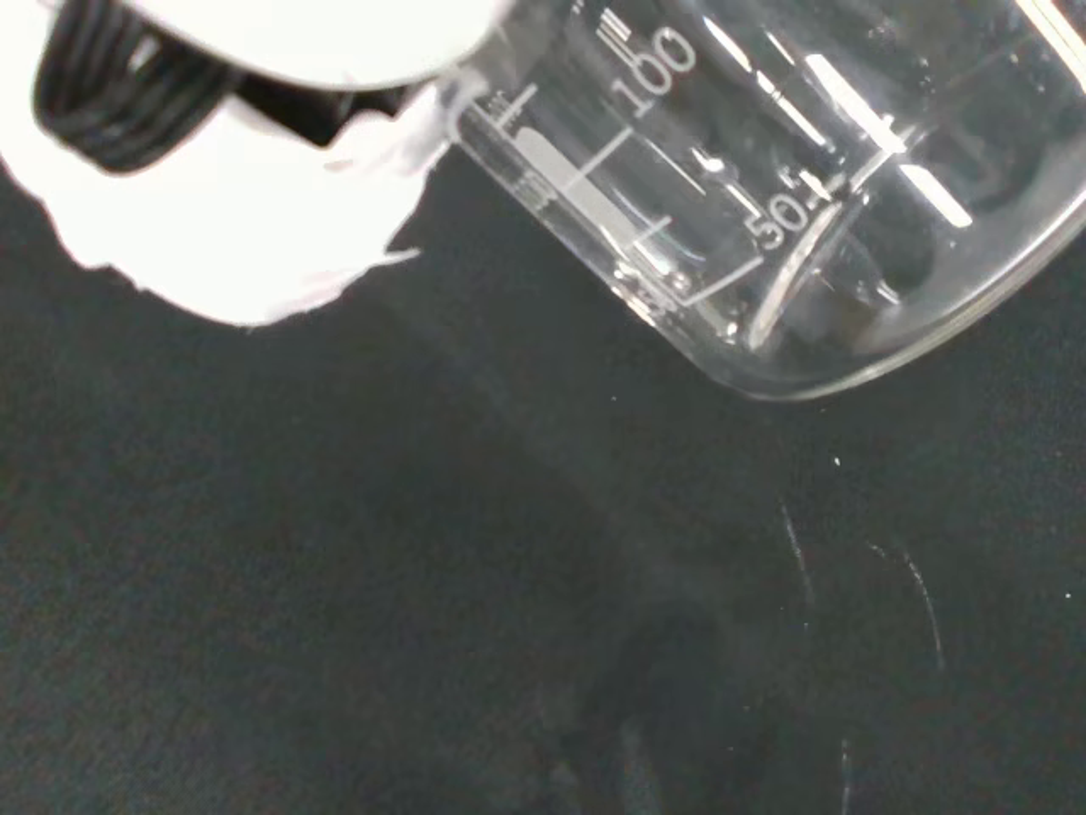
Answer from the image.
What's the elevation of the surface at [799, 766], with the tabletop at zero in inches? Approximately 0.0 in
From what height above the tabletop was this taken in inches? Approximately 9.6 in
